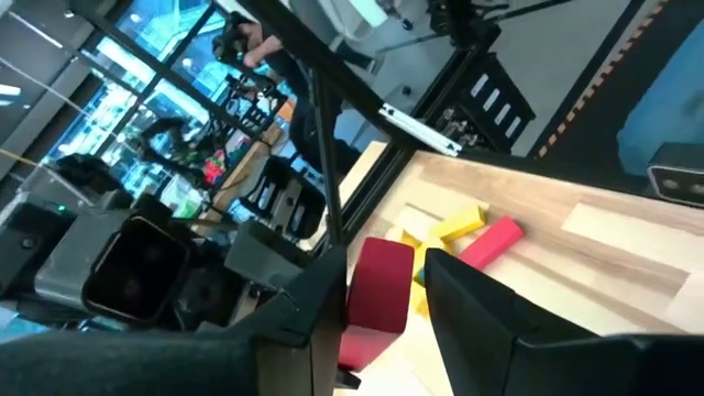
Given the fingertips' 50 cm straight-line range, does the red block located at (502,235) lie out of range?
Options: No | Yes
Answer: No
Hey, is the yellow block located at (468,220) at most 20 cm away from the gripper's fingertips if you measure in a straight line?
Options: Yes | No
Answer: No
